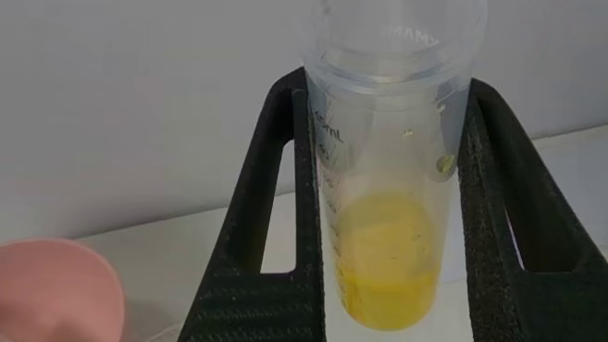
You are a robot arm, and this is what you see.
For this image, determine the depth of pixel (x=502, y=147).
The range from the camera to pixel (x=502, y=147) is 103 millimeters.
Is pixel (x=405, y=109) in excess of 75 millimeters from the lens? (Y/N)
Y
How much is the distance from pixel (x=240, y=70) to pixel (x=502, y=147)?
The vector from pixel (x=240, y=70) to pixel (x=502, y=147) has a length of 324 millimeters.
How far from the camera would you say pixel (x=401, y=79) is?
Measured from the camera, pixel (x=401, y=79) is 99 millimeters away.
